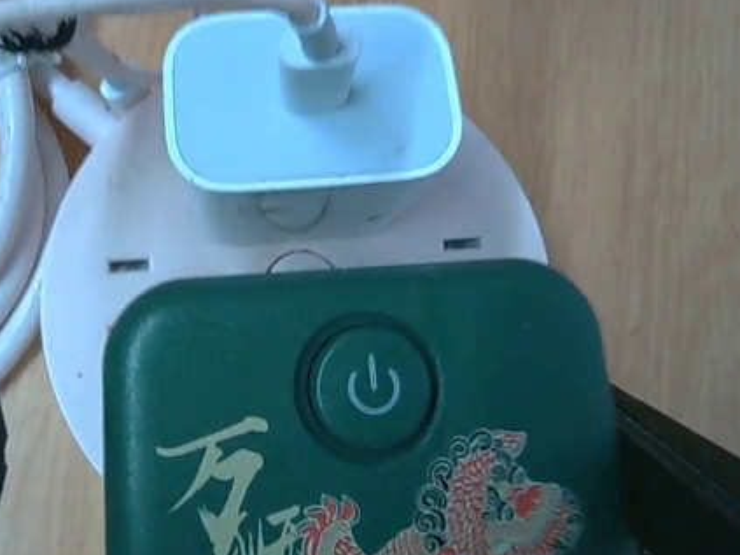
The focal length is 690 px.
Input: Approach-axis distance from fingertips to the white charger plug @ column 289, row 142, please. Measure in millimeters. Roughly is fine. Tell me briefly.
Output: Still 19 mm.
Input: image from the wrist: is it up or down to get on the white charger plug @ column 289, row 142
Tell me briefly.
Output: Move the hand up.
